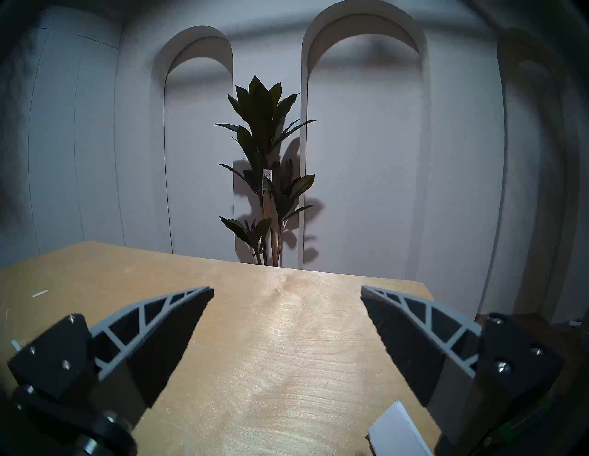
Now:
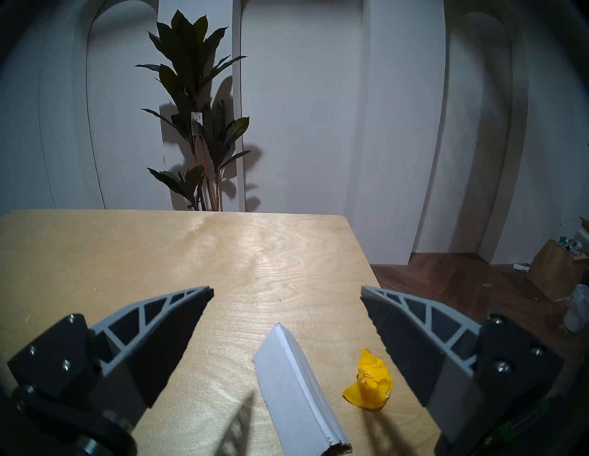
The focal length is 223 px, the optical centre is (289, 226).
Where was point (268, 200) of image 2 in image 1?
[327, 255]
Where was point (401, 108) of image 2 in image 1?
[464, 165]
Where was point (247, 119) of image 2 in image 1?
[312, 176]
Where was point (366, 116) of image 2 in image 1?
[428, 173]
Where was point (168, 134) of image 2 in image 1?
[240, 187]
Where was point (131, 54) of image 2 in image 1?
[207, 111]
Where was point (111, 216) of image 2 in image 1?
[196, 264]
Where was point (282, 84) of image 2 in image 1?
[345, 144]
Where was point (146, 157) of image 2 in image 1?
[216, 205]
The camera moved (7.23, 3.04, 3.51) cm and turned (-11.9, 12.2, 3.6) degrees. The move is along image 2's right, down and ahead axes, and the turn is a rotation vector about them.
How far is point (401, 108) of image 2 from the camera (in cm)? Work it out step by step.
Same point in image 1: (464, 165)
Lens distortion: too large to triangulate
Depth by eye ≈ 126.3 cm
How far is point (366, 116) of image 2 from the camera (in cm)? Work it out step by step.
Same point in image 1: (428, 173)
Lens distortion: too large to triangulate
Depth by eye ≈ 129.4 cm
